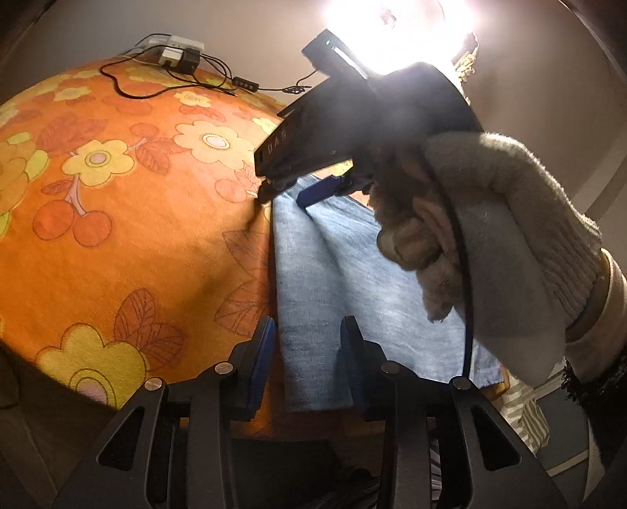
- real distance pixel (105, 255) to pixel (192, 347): 3 in
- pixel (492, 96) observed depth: 18 in
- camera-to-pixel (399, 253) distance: 5 in
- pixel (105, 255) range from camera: 4 in
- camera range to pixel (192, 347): 4 in
